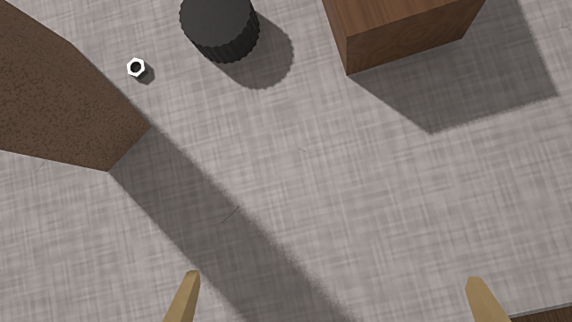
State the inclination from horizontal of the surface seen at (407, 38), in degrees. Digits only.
90
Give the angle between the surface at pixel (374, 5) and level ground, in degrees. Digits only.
0
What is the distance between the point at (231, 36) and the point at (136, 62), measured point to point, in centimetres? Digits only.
6.2
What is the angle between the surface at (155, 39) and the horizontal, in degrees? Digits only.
0
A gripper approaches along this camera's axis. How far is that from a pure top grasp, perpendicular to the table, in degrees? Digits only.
12
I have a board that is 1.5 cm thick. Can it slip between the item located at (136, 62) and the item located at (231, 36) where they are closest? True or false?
True.
